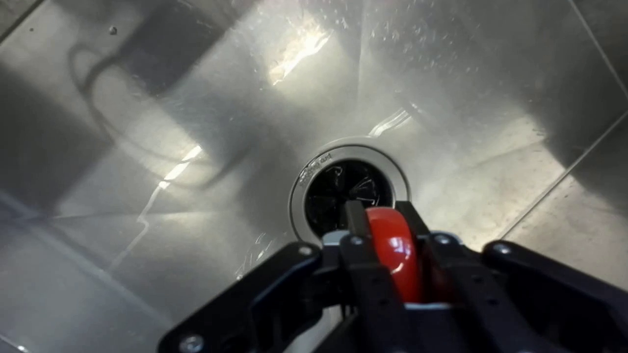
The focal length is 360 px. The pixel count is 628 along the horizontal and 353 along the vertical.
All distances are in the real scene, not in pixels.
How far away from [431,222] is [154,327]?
0.925 ft

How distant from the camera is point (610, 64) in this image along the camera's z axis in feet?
1.165

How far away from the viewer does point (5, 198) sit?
0.282 meters

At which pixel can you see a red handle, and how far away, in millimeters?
[399,254], 130 millimeters

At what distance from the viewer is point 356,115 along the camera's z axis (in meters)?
0.326

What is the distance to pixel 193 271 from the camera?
324 mm

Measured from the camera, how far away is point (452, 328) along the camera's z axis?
8.8cm

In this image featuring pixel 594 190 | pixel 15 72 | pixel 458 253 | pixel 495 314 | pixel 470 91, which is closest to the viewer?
pixel 495 314

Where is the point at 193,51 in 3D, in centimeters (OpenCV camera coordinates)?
(-9.8, -10.1, 28.6)

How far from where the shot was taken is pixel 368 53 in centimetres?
31.5

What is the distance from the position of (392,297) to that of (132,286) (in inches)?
11.65

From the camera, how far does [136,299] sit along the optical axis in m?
0.319

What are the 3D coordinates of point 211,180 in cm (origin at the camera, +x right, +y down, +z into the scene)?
(-9.1, 0.2, 31.2)

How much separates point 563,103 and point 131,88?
402 millimetres

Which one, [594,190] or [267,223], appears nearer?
[267,223]

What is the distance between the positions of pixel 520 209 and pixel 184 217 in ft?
1.103

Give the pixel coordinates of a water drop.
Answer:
[112, 31]

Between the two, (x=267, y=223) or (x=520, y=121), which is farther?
(x=520, y=121)

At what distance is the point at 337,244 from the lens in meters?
0.131
